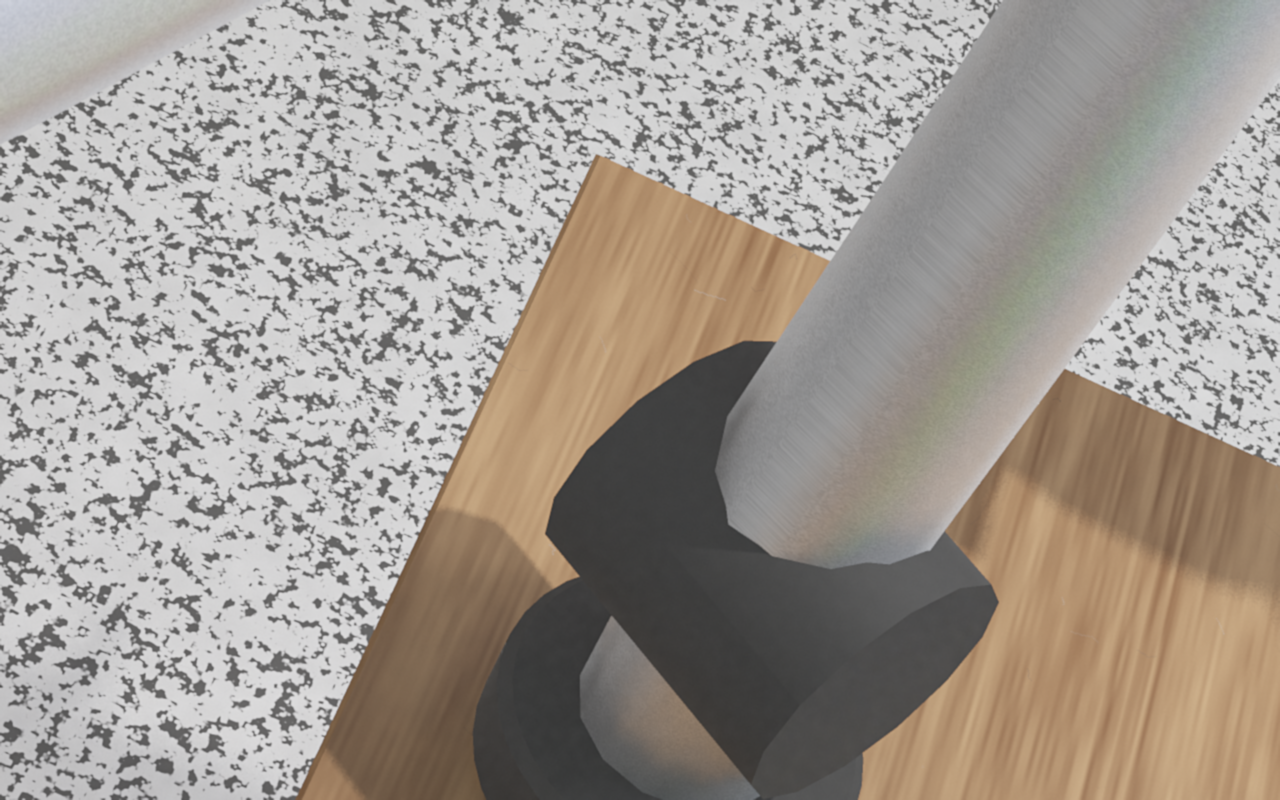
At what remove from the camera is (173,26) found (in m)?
0.512

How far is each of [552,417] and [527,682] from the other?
150 millimetres

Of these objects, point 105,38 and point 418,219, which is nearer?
point 105,38

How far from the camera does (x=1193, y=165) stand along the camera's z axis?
2.980 ft

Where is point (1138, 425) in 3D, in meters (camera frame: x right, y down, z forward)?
(0.188, 0.010, 1.311)

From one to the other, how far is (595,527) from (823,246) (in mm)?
1434

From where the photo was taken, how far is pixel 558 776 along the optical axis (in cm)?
107.2

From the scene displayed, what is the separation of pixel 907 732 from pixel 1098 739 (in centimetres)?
7.3

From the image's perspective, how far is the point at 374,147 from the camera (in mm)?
2368

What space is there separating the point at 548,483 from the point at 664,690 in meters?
0.164

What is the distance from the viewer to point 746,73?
254.3cm

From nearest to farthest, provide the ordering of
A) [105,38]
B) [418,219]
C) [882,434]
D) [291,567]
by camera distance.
[105,38] < [882,434] < [291,567] < [418,219]

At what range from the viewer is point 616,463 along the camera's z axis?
1022 mm

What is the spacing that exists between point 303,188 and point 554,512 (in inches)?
51.42

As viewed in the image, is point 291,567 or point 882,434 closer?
point 882,434

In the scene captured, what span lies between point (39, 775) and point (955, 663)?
100.4 centimetres

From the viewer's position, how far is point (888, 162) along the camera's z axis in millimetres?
2529

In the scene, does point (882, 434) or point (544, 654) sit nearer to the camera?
point (882, 434)

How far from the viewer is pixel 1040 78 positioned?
89.8 centimetres

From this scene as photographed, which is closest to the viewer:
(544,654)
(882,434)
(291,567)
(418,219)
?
(882,434)

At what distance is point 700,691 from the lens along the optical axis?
1017mm

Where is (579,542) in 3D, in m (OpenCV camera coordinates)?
(-0.018, 0.043, 1.038)

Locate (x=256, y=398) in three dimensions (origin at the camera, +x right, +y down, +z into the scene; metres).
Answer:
(-0.242, -0.001, 2.189)
